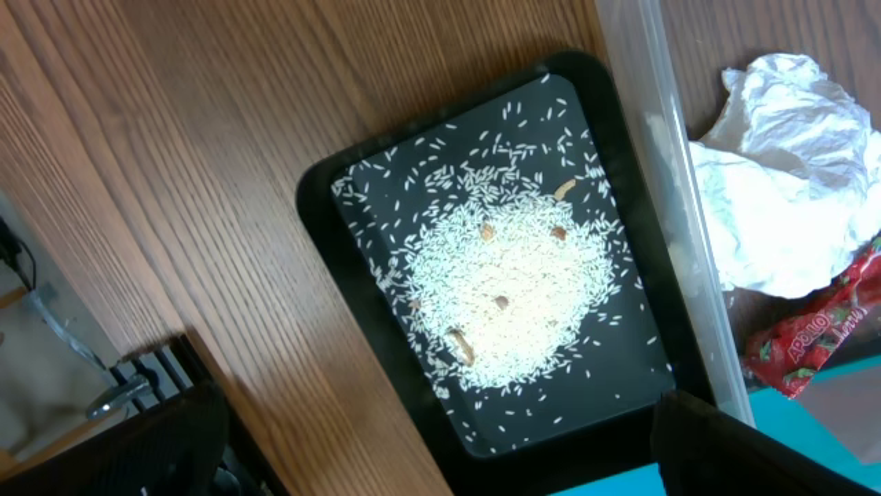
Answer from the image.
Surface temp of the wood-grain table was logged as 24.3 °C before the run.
The wrapper @ (x=812, y=338) is to the right of the end effector, true? Yes or no? Yes.
Compute the depth of the rice @ (x=503, y=281) in camera coordinates. I need it in centimeters. Just the number. 30.6
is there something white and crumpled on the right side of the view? Yes, there is.
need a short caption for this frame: A wrist-camera view of white grains and a few brown bits scattered in a dark tray on a wood-grain table.
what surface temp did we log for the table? The table's surface temp was logged as 24.3 °C.
How far forward is the wrapper @ (x=812, y=338), measured from the fingertips along where the gripper points? I need it in centimeters. Just the number. 14.6
In the left-right direction, how far is the rice @ (x=503, y=281) from the fingers? I need it in centimeters. right: 4.2
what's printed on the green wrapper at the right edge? The wrapper there is mainly red, not green, and its white lettering isn't fully readable.
